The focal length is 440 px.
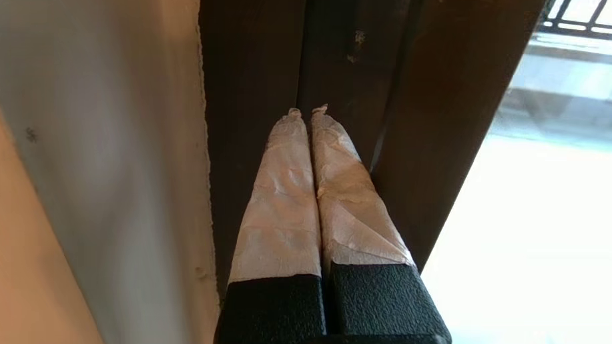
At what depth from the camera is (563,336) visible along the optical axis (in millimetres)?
1350

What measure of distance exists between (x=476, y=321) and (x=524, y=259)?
1.068 feet

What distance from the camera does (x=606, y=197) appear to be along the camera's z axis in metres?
1.778

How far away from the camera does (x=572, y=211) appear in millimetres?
1721

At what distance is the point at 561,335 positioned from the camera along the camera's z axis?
134.9cm

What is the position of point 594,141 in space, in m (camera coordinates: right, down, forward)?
(1.253, -0.139, 2.000)

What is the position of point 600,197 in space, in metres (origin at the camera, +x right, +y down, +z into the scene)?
(1.125, 0.093, 1.776)

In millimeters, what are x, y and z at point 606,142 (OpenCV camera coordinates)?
(1299, -132, 1998)

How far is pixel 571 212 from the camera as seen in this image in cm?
171.4

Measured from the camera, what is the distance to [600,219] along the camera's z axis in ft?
5.560

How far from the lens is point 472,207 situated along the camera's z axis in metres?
1.703

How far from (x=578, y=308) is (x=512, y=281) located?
18.9 cm

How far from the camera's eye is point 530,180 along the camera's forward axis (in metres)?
1.816

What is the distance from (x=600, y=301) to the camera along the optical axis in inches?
57.05
